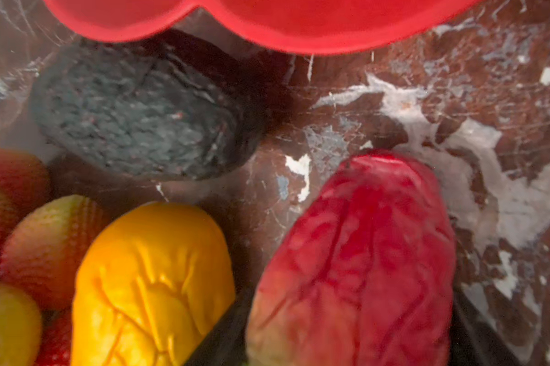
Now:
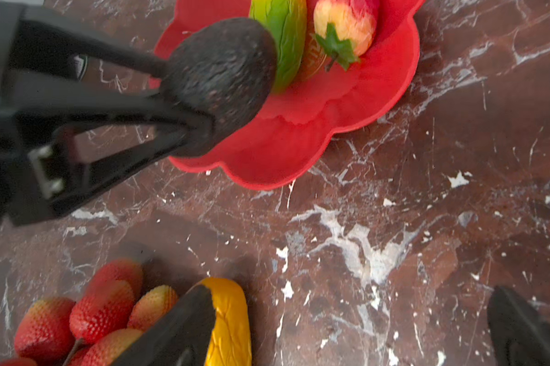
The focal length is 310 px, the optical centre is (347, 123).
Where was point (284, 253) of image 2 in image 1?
[302, 167]
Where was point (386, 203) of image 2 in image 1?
[549, 75]
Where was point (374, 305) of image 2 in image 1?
[503, 289]
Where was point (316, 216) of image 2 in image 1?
[374, 99]
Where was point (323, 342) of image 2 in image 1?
hidden
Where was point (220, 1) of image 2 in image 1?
out of view
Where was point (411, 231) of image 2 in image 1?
out of view
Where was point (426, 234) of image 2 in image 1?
out of view
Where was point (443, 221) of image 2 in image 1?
out of view
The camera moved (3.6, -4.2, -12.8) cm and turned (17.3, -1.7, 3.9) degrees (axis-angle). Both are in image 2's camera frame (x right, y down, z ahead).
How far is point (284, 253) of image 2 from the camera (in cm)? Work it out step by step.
Same point in image 1: (302, 167)
Lens distortion: small, but non-square pixels can throw off triangulation
Estimated depth ≈ 23.6 cm
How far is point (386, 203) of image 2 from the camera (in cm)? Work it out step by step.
Same point in image 1: (549, 75)
Lens distortion: small
With the camera's turn undone = (549, 75) rotated by (-17.3, 1.7, -3.9) degrees = (560, 155)
Shift in x = 560 - 386 = 174 px
Pixels from centre = 560 - 347 = 213 px
Depth = (focal length · move right - pixels from centre · move ahead) / shift = (310 · 3.6 - 213 · (-12.8)) / 174 = (1116 - (-2726.4)) / 174 = 3842.4 / 174 = 22.1 cm
